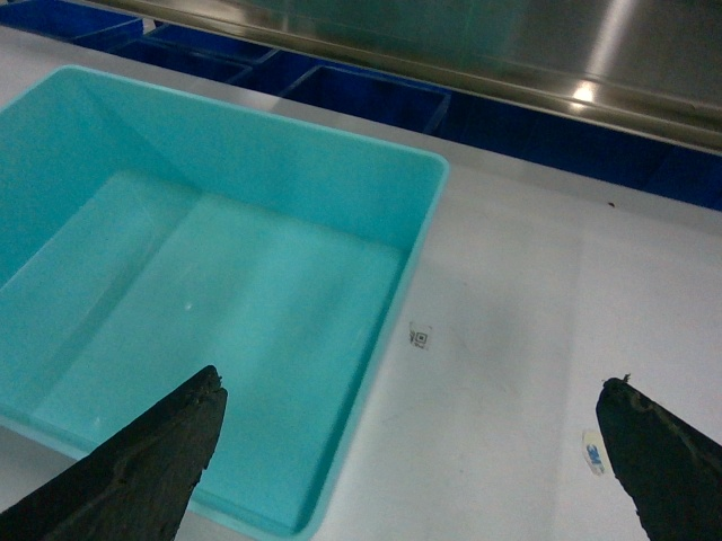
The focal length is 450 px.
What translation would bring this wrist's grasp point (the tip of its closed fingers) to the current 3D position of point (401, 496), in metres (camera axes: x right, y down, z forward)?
(0.009, 0.108, 0.171)

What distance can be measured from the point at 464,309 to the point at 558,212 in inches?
5.93

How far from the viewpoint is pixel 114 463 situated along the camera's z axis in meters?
0.069

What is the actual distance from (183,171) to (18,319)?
17.3 centimetres

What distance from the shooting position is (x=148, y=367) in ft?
1.045

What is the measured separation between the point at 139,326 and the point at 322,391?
149 mm

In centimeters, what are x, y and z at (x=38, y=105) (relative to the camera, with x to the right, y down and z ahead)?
(-25.4, -13.4, 34.5)

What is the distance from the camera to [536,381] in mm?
321

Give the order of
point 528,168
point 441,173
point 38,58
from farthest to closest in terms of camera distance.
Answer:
1. point 38,58
2. point 528,168
3. point 441,173

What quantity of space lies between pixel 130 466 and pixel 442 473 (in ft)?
0.804

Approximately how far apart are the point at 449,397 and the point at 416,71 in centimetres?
28.2

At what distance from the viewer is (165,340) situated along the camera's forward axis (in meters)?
0.332

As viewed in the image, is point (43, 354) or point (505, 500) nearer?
point (505, 500)

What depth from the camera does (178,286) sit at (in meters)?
0.360

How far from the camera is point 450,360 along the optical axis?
32.8 centimetres

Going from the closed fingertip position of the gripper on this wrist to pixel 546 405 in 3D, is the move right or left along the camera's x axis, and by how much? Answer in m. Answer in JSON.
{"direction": "right", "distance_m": 0.112}

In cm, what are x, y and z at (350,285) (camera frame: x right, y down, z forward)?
(-1.6, 0.5, 36.6)

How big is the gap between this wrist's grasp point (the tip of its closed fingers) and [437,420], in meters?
0.215

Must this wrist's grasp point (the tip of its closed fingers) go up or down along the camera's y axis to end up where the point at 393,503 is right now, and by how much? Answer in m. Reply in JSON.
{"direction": "down", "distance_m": 0.111}

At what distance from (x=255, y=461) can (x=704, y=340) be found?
34.3cm

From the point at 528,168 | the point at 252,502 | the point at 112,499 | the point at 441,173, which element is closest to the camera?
the point at 112,499

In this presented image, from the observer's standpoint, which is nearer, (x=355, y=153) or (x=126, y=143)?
(x=355, y=153)

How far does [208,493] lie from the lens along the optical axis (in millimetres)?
266

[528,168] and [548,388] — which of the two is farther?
[528,168]

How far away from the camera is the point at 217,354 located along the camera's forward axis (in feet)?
1.073

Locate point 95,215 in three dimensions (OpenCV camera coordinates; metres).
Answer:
(-0.245, -0.057, 0.400)

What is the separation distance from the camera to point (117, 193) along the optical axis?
0.415 meters
